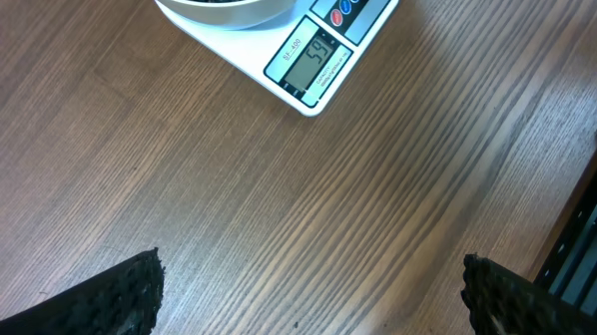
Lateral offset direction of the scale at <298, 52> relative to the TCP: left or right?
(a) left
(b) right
(a) left
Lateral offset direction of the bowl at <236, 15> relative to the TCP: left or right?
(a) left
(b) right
(a) left
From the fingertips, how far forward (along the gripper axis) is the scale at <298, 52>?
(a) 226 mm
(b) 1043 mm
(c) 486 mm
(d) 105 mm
(a) 226 mm
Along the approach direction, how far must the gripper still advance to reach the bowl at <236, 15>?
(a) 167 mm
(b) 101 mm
(a) 167 mm
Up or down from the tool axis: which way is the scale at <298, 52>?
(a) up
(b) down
(a) up
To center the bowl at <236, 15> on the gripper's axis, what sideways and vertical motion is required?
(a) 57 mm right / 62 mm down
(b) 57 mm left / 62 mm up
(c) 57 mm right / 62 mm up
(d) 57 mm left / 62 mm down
(b) 57 mm left / 62 mm up
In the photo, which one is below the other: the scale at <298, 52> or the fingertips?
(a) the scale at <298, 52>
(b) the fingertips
(b) the fingertips
